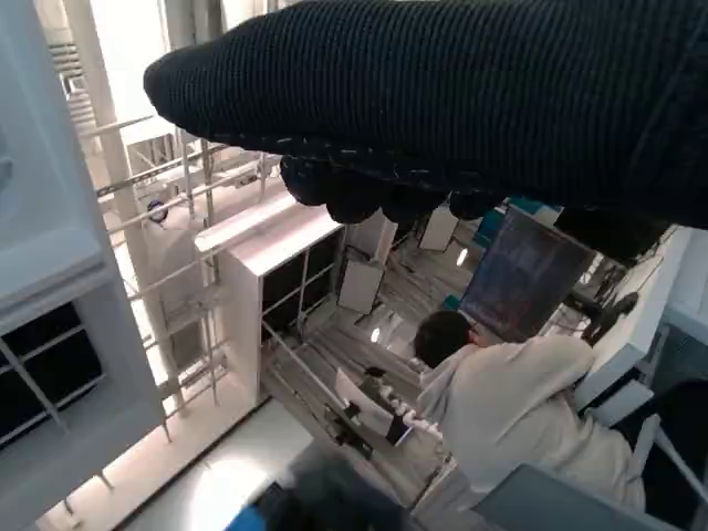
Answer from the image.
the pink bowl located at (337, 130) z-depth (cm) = No pink bowl in this image
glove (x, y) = (441, 112)
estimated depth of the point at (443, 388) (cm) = 100
